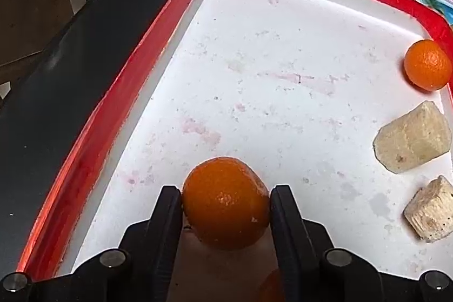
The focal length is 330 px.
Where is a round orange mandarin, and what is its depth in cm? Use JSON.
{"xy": [226, 210], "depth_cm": 11.0}
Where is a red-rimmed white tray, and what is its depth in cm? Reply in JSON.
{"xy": [112, 101], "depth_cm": 14.0}
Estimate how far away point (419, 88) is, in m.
0.212
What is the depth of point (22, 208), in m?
0.131
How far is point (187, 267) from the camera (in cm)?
12.7
